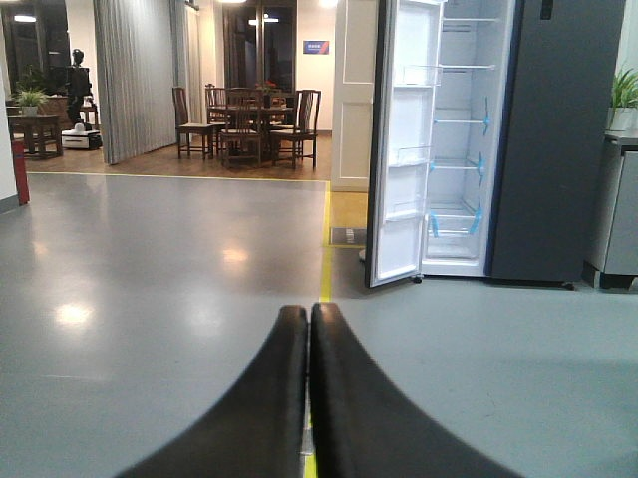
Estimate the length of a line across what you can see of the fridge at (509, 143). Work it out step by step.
Actual size ≈ 116.2 cm
Edges: (373, 136), (600, 148)
Size in the image = √((600 - 373)² + (148 - 136)²) = 227 px
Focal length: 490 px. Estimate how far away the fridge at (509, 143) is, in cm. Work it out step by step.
Depth = focal length × actual size / size in the image = 490 × 116.2 / 227 = 250.8 cm
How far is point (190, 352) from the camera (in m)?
1.910
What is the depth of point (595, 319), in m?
2.239
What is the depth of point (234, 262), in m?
2.925
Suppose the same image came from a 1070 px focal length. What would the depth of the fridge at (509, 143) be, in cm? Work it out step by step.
Depth = focal length × actual size / size in the image = 1070 × 116.2 / 227 = 547.7 cm
